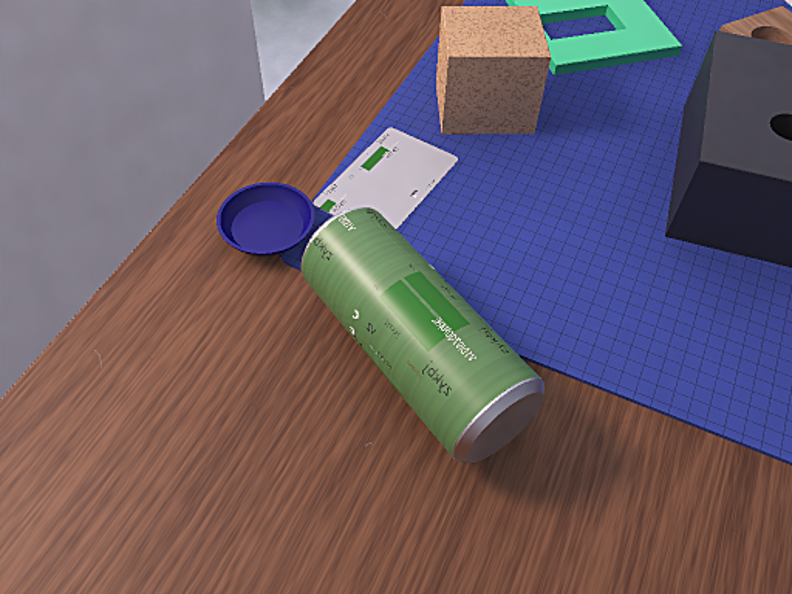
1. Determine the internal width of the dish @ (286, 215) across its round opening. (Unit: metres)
0.052
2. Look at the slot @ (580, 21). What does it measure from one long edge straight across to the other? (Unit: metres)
0.033
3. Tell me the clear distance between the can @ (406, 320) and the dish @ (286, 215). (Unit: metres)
0.025
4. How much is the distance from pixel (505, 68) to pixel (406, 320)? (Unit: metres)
0.197
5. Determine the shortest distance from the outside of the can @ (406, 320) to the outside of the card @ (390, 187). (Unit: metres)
0.020
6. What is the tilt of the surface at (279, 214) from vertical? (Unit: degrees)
90
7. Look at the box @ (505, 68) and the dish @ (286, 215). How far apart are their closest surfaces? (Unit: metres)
0.108
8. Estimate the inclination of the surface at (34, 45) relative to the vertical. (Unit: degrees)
0
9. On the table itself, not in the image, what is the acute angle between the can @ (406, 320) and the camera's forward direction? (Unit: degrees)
38
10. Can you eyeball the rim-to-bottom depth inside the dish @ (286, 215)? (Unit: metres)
0.008
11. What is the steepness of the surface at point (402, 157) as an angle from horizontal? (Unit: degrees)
0
